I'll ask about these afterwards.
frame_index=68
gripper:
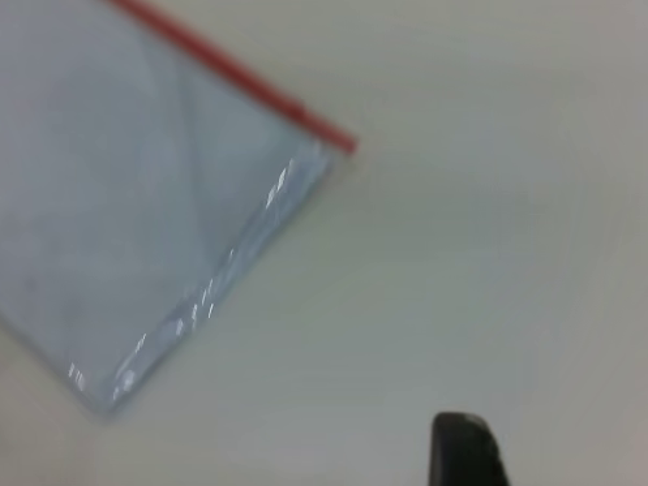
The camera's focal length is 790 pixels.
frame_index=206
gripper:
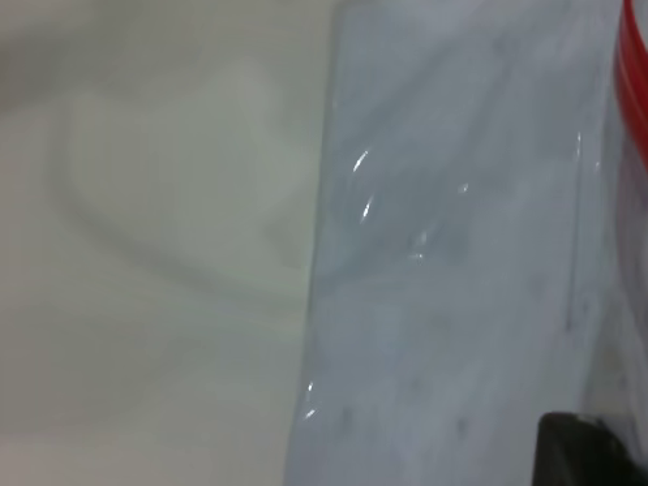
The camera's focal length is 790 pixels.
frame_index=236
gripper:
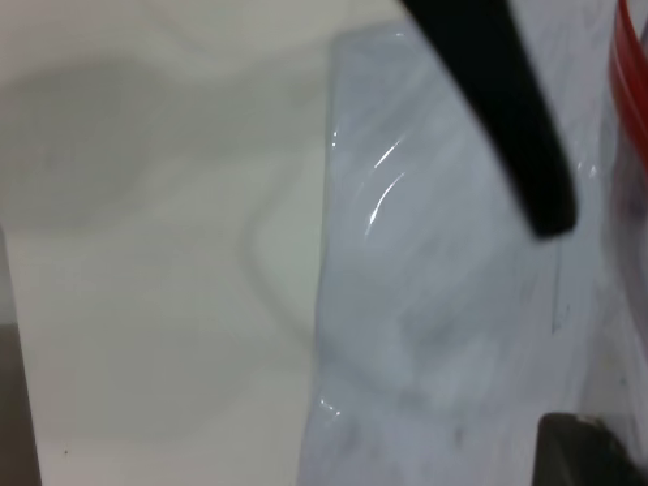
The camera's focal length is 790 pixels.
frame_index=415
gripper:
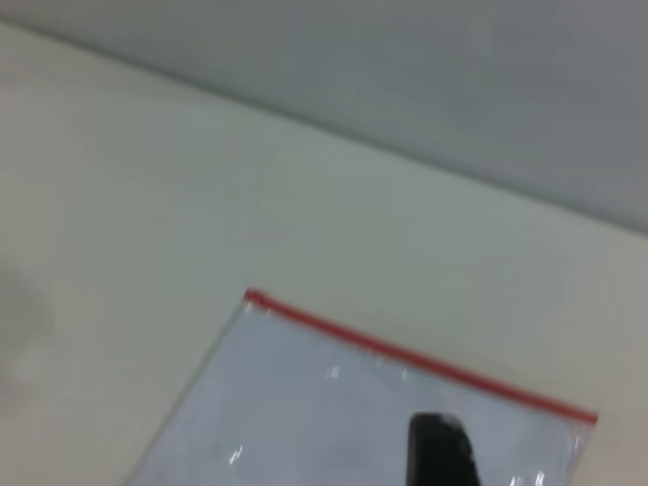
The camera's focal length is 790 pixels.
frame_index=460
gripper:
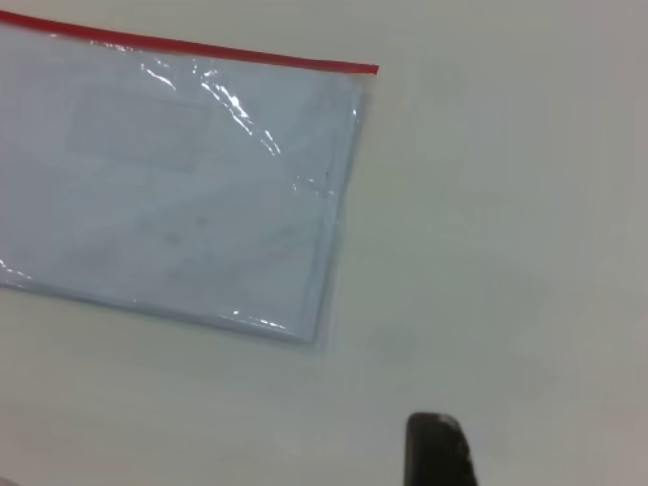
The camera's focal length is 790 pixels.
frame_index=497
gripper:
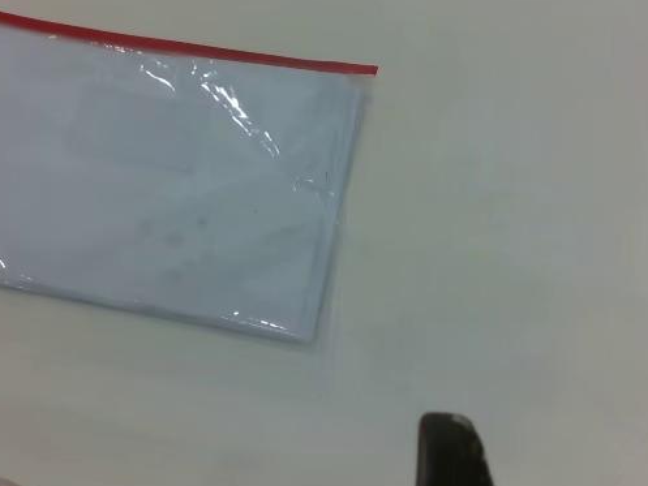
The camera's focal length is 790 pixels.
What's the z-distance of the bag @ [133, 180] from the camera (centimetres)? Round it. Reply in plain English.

From the viewpoint of this photo, the bag @ [133, 180] is 55 cm away.

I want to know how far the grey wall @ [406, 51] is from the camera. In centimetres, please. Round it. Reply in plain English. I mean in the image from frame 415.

The grey wall @ [406, 51] appears at a camera distance of 72 cm.

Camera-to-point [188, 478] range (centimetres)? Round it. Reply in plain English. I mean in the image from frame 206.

Along the camera's viewing axis, point [188, 478] is 31 cm out.

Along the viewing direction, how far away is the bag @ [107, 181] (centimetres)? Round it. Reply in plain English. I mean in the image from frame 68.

The bag @ [107, 181] lies at roughly 53 cm from the camera.

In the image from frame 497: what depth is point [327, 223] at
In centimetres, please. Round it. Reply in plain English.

In camera coordinates, point [327, 223] has a depth of 55 cm.

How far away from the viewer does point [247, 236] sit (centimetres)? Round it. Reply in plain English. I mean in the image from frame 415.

The scene depth at point [247, 236] is 79 cm.

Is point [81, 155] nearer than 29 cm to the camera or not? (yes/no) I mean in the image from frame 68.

No

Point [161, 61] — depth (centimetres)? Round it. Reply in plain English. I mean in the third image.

Point [161, 61] lies at roughly 46 cm from the camera.

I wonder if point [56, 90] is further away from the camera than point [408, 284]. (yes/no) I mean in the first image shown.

Yes

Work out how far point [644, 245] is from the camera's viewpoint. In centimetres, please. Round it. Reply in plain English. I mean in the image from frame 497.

Point [644, 245] sits 57 cm from the camera.

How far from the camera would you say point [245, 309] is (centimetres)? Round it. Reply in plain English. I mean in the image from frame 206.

Relative to the camera, point [245, 309] sits at a depth of 34 cm.

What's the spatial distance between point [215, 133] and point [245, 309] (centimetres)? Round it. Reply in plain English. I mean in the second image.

The distance from point [215, 133] to point [245, 309] is 10 cm.

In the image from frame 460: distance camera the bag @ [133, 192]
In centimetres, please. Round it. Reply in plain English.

From where the picture was taken, the bag @ [133, 192] is about 54 cm away.

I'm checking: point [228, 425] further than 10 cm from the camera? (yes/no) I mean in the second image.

Yes

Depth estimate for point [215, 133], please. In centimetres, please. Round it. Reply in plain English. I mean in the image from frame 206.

From the lens, point [215, 133] is about 39 cm away.

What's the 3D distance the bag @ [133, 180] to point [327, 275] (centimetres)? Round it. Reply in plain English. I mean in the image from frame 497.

The direct distance between the bag @ [133, 180] and point [327, 275] works out to 15 cm.

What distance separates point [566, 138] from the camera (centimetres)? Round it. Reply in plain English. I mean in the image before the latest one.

Seen from the camera, point [566, 138] lies at a depth of 61 cm.

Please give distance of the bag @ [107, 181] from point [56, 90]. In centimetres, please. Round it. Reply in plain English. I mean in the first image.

Measured in 3D, the distance from the bag @ [107, 181] to point [56, 90] is 9 cm.

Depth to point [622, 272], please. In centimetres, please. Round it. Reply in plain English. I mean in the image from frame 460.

The z-distance from the camera to point [622, 272] is 55 cm.

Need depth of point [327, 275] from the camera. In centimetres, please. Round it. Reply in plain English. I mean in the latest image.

The z-distance from the camera to point [327, 275] is 53 cm.

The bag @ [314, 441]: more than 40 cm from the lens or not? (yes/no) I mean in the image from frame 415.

Yes

